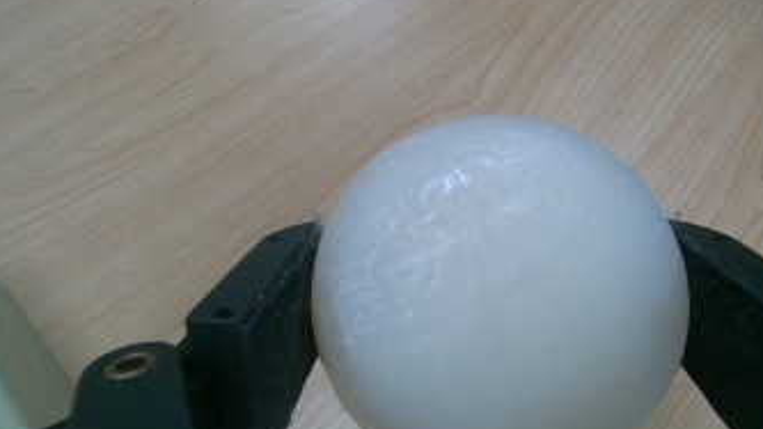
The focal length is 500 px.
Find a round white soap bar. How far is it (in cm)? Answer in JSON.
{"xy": [502, 301], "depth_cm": 7.1}
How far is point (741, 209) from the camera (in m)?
0.197
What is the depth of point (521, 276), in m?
0.072
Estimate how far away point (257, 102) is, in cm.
22.9
